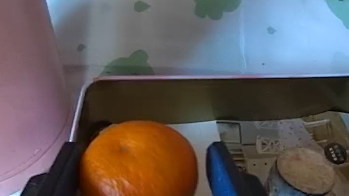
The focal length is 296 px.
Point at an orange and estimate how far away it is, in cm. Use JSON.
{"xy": [139, 174], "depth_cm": 9.3}
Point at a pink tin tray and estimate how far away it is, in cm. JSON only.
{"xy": [228, 81], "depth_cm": 17.8}
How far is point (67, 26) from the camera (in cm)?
25.9
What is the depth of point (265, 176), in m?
0.166
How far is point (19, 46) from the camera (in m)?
0.146
